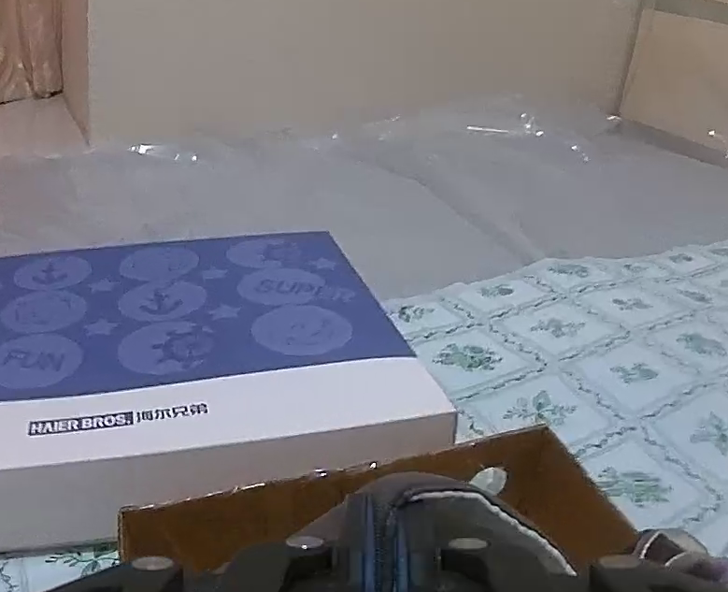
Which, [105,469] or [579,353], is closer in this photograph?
[105,469]

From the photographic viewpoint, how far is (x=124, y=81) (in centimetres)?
107.4

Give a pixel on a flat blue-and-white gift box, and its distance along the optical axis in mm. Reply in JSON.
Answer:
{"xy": [142, 346], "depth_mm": 410}

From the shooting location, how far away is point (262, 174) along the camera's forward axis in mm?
908

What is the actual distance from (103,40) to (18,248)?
1.762ft

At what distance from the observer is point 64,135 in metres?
1.181

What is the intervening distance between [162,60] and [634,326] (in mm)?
874

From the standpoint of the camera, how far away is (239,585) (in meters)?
0.088

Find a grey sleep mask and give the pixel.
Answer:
[463,507]

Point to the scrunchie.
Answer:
(669, 555)

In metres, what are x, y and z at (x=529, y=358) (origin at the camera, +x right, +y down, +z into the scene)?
(0.127, 0.047, 0.525)

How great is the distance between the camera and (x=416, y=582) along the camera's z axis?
9.9cm

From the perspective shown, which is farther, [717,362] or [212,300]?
[717,362]

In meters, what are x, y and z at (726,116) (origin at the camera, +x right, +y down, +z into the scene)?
(0.783, -0.402, 1.343)

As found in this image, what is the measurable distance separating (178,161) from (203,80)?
0.913 ft

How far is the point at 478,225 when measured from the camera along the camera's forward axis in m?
0.803

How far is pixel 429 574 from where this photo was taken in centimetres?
10.1

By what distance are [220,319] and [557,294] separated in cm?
33.0

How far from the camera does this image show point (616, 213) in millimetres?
886

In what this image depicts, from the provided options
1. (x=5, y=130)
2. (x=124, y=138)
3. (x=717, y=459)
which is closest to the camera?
(x=717, y=459)
